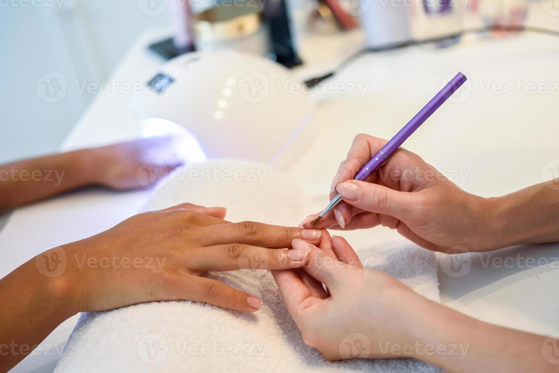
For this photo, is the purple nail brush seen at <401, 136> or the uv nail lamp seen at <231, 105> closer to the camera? purple nail brush
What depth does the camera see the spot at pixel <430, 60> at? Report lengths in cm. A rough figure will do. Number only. 85
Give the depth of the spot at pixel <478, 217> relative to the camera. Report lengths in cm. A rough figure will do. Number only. 52
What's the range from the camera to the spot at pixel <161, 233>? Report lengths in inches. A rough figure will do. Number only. 21
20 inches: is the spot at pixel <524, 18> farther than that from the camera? Yes
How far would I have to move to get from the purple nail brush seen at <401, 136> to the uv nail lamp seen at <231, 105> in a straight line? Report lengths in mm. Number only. 227
